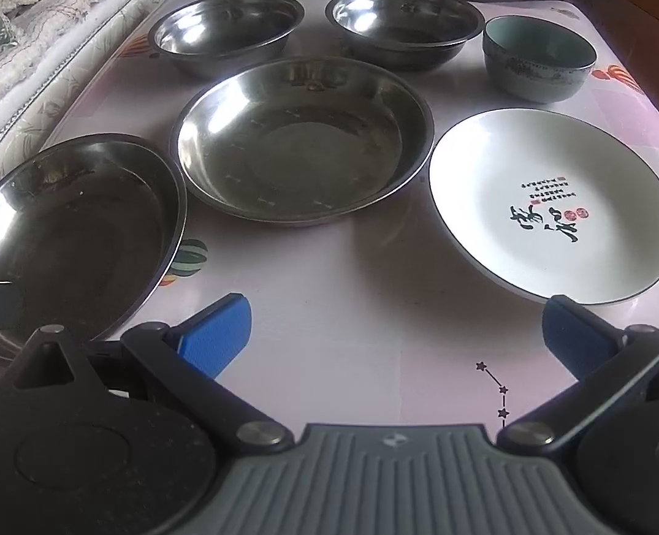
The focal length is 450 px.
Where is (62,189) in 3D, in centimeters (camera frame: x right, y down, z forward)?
(-22.3, -5.4, 33.1)

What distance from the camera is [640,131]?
363 millimetres

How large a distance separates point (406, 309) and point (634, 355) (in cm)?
20.1

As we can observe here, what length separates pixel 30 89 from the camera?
46.0cm

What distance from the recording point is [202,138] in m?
0.351

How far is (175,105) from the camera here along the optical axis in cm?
40.8

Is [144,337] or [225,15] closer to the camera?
[144,337]

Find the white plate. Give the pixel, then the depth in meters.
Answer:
(553,203), 0.306 meters

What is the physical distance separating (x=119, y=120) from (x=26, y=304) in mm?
208

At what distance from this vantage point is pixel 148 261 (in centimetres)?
29.2

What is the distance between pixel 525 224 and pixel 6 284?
1.267ft

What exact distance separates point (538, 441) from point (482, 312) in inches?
8.67

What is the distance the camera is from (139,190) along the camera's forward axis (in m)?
0.319

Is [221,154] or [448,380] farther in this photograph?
[221,154]

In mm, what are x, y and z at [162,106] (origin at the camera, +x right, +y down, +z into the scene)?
(-168, -149, 408)

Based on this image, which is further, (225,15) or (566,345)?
(225,15)

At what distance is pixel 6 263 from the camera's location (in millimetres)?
300

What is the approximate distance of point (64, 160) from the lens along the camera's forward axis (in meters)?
0.325
